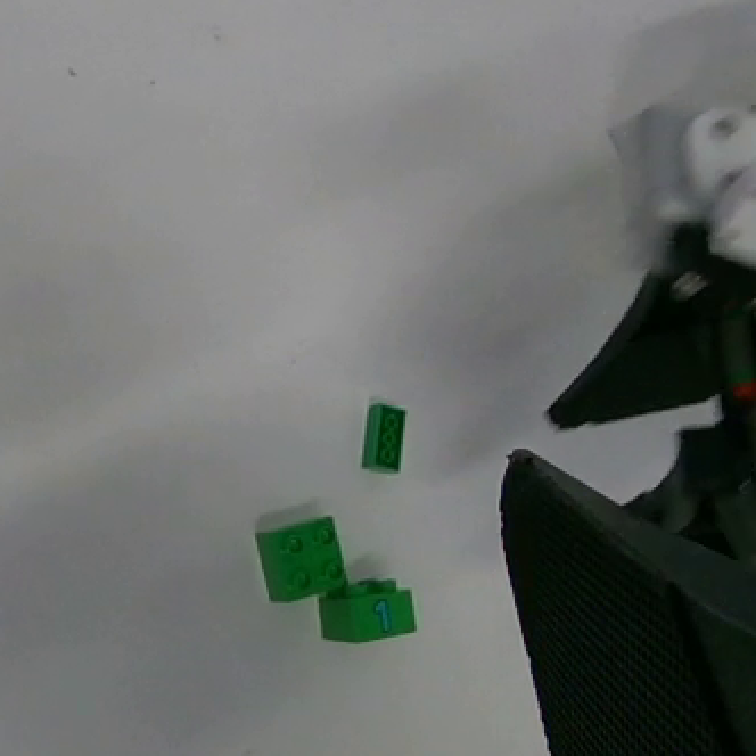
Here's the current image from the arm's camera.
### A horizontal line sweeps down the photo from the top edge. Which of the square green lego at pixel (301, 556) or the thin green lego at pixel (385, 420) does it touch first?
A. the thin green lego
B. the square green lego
A

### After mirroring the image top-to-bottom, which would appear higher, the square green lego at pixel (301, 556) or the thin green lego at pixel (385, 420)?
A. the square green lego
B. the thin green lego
A

